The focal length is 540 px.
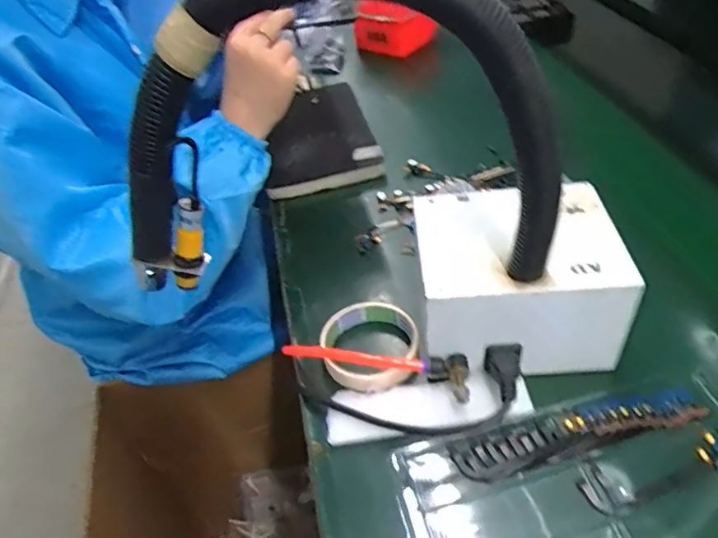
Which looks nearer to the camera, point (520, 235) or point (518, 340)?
point (520, 235)

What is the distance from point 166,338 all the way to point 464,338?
0.42 meters

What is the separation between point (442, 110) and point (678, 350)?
69.4 cm

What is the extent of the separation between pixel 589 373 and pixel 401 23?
68.9 cm

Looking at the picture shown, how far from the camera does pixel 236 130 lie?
521 mm

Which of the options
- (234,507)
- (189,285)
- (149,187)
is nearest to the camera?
(149,187)

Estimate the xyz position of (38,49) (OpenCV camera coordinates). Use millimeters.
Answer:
(-294, -201, 498)

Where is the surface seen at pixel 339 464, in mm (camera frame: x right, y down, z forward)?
(-15, 149, 415)

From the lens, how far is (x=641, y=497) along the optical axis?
37.7 centimetres

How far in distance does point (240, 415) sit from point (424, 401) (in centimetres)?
54.2

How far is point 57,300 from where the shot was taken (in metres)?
0.63

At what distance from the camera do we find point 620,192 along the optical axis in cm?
56.3

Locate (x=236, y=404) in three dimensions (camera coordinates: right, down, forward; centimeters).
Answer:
(-20.1, 22.2, 89.1)

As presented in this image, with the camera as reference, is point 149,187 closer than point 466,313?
Yes

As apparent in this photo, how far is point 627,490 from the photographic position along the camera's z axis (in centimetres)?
38.1

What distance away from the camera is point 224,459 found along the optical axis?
0.92 meters

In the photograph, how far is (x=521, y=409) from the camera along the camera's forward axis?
1.402 feet

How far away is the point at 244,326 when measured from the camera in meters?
0.75

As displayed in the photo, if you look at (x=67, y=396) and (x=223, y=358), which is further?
(x=67, y=396)

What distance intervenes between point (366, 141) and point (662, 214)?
1.199 ft

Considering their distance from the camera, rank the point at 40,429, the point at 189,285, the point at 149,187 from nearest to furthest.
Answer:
the point at 149,187, the point at 189,285, the point at 40,429

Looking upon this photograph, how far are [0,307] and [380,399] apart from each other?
3.986ft

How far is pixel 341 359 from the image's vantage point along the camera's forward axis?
457 millimetres
